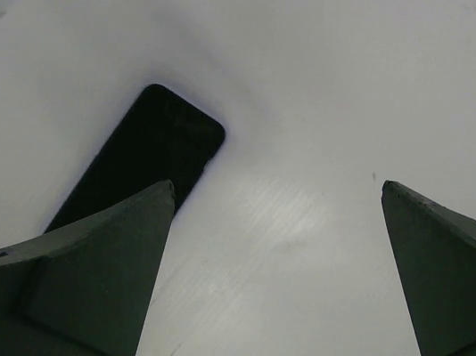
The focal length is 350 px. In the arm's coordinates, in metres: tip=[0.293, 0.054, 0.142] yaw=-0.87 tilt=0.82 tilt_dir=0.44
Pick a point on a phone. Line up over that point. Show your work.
Phone: at (154, 151)
Going straight down, the gripper lands at: (234, 153)
Error right in the picture: about -0.059 m
Error up in the picture: about 0.003 m
Picture right, in the arm's axes = (cos(yaw), sin(yaw)) = (cos(-0.87), sin(-0.87)) = (0.645, -0.764)
Picture up, in the arm's axes = (-sin(yaw), cos(yaw)) = (0.764, 0.645)
Move = error right * picture right + error up * picture up = -0.059 * (0.645, -0.764) + 0.003 * (0.764, 0.645) = (-0.036, 0.047) m
Target = tip + move = (0.293, 0.054) + (-0.036, 0.047) = (0.257, 0.101) m
Distance to move = sqrt((-0.036)^2 + 0.047^2) = 0.059 m
Already lined up (within 0.02 m)? 0.059 >= 0.02, so no
